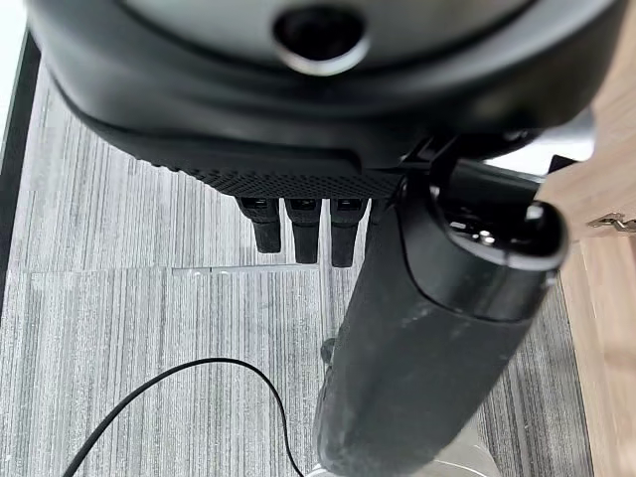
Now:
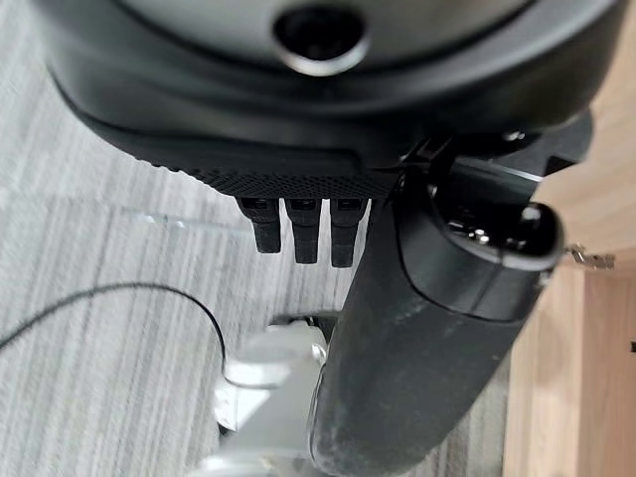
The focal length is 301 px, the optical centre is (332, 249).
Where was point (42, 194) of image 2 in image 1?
[102, 270]
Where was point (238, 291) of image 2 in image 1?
[285, 323]
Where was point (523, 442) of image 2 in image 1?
[605, 426]
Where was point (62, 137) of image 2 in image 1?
[110, 218]
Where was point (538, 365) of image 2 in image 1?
[603, 342]
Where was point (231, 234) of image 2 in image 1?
[269, 272]
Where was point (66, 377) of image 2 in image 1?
[150, 432]
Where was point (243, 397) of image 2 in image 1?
hidden
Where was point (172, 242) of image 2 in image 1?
[220, 290]
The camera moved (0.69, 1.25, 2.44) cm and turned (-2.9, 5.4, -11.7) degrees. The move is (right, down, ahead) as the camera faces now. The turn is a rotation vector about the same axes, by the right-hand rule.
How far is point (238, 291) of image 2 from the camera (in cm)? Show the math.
In image 1: (285, 323)
Lens distortion: small
With the camera's turn undone = (285, 323) rotated by (2.9, -5.4, 11.7) degrees = (243, 294)
Parallax in x = 243 - 238 = 5 px, too small to triangulate
Depth ≈ 58.5 cm
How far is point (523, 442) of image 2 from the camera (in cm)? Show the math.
In image 1: (605, 426)
Lens distortion: small
With the camera's turn undone = (605, 426) rotated by (2.9, -5.4, 11.7) degrees = (516, 438)
Parallax in x = 516 - 523 = -7 px, too small to triangulate
Depth ≈ 58.9 cm
